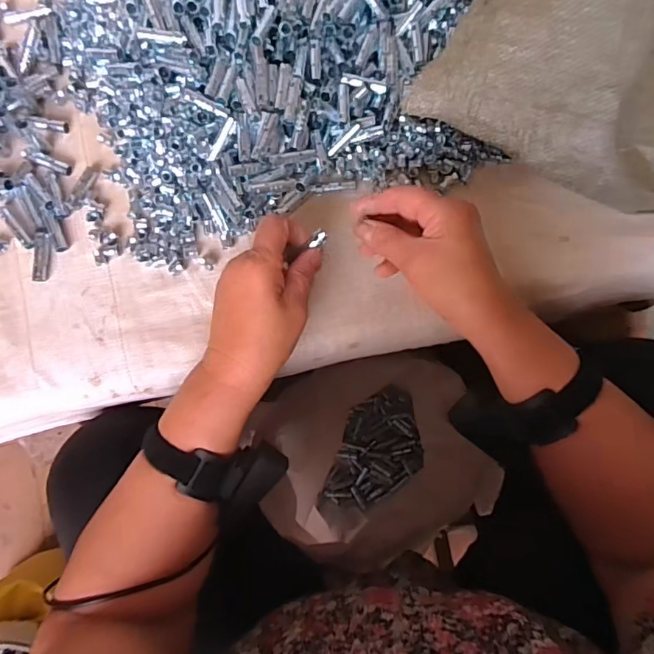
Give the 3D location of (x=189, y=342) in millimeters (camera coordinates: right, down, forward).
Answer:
(-121, 13, 442)

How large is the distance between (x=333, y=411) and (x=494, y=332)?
0.444 metres

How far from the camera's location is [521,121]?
418mm

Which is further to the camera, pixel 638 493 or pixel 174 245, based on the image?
pixel 174 245

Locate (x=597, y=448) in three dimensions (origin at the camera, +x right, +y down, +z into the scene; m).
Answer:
(0.205, 0.092, 0.378)

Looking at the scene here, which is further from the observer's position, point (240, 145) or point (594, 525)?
point (240, 145)

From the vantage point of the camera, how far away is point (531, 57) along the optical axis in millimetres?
399

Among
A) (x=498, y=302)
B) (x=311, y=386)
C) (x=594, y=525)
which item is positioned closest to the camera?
(x=498, y=302)

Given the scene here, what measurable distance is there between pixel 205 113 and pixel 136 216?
0.367 ft

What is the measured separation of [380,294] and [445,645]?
0.274 meters

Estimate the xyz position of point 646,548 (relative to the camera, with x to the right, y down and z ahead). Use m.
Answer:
(0.232, 0.161, 0.363)

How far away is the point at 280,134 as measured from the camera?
1.494ft

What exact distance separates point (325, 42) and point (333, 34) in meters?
0.010

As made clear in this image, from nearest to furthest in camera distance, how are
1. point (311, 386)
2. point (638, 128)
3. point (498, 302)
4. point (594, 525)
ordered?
point (498, 302), point (594, 525), point (638, 128), point (311, 386)

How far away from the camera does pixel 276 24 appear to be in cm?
46.1

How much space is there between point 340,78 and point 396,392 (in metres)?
0.569

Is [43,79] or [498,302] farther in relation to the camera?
[43,79]

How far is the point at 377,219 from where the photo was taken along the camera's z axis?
0.394 metres

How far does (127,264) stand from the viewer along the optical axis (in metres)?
0.453

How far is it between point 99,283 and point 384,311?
0.852ft

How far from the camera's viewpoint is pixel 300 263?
0.394 metres

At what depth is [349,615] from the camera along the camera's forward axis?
0.391 m

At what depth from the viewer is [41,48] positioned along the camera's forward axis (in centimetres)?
47.5
